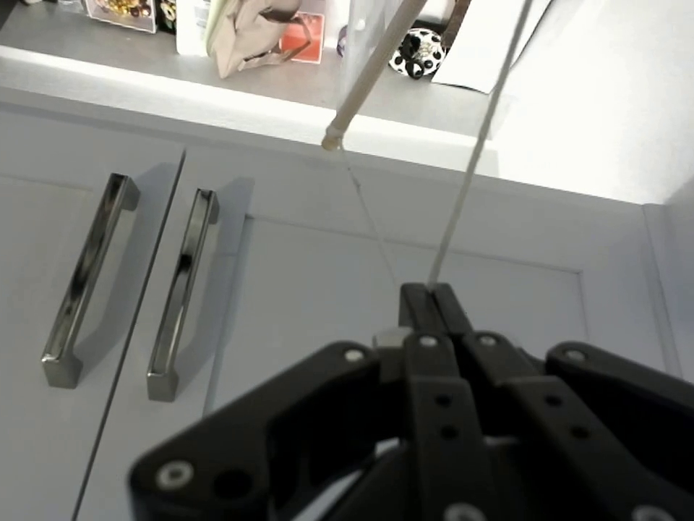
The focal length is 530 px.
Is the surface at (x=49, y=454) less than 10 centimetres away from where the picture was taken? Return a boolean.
False

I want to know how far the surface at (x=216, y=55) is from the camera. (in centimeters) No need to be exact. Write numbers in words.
Eighty centimetres

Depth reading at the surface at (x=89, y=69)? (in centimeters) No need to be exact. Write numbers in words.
Eighty-four centimetres

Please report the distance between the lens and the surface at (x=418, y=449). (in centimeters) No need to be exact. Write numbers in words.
Eight centimetres

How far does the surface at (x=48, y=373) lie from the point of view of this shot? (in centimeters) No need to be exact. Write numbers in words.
Thirty centimetres

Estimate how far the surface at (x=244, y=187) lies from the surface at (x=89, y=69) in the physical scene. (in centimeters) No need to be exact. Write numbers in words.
Sixty centimetres

